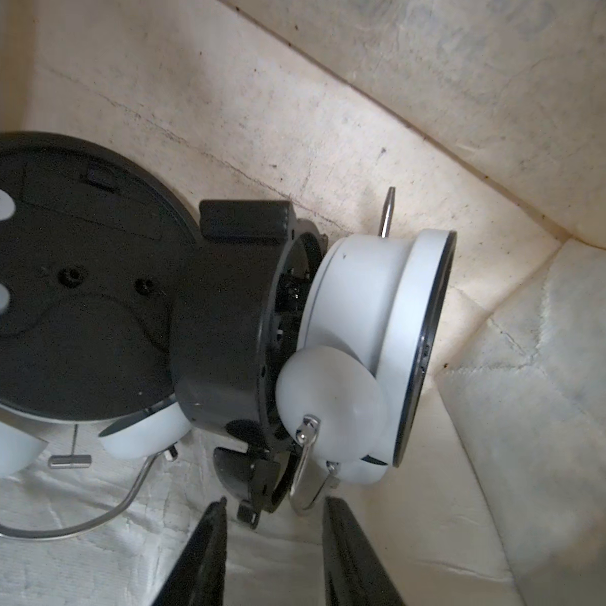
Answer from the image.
<question>alignment move for the black alarm clock near x=227, y=314?
1. right: 20 mm and down: 32 mm 2. left: 20 mm and up: 32 mm 3. left: 20 mm and down: 32 mm 4. right: 20 mm and up: 32 mm</question>
<answer>2</answer>
<question>How far is it, along the gripper's heading, from the fingertips to the black alarm clock near x=227, y=314?
1. 51 mm 2. 24 mm</question>
<answer>1</answer>
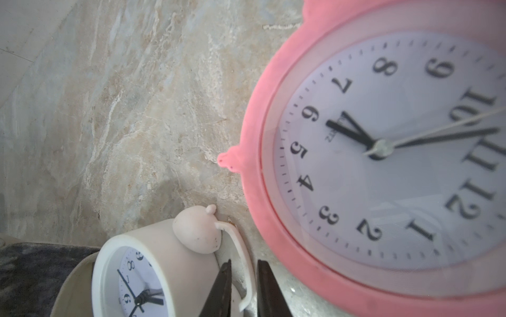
<question>alignment move for the pink clock near x=383, y=164?
1. right: 53 mm and up: 57 mm 2. left: 53 mm and down: 57 mm 3. left: 53 mm and up: 57 mm 4. right: 53 mm and down: 57 mm</question>
<answer>1</answer>
<question>How far is it, along the gripper's heading, from the fingertips to the white alarm clock near x=136, y=274?
1. 58 mm 2. 17 mm 3. 31 mm</question>
<answer>2</answer>
